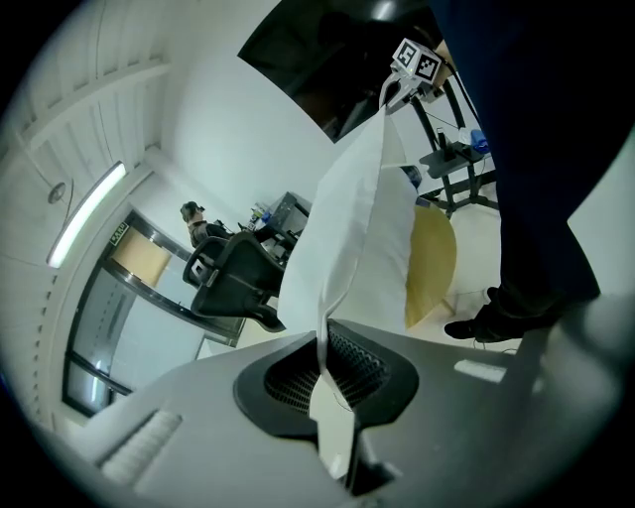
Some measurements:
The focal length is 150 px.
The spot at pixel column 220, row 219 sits 76.3 in from the camera.
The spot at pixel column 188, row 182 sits 63.2 in from the camera.
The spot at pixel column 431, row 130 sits 22.3 in from the camera.
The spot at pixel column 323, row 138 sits 40.8 in from the camera.
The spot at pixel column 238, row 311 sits 30.5 in from the camera.
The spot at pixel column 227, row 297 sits 27.4 in from the camera.
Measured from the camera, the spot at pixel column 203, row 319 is 75.5 in away.
